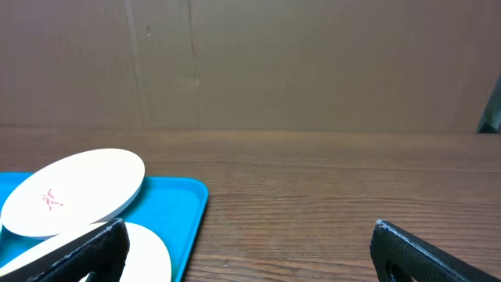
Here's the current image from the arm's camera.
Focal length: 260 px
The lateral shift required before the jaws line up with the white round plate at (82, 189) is 0.266 m to the left.
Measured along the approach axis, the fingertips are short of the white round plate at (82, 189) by 0.259 m.
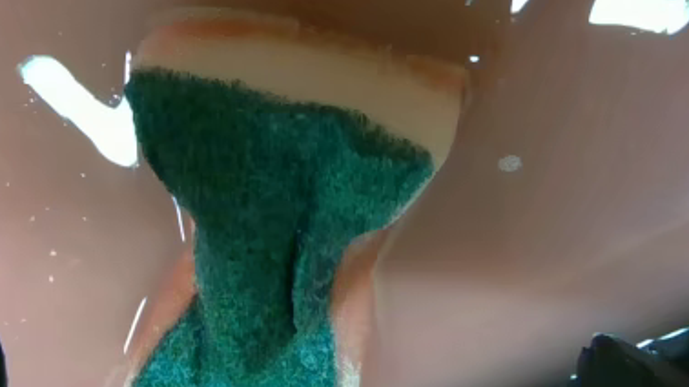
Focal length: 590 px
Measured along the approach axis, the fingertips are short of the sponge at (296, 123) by 0.007 m.
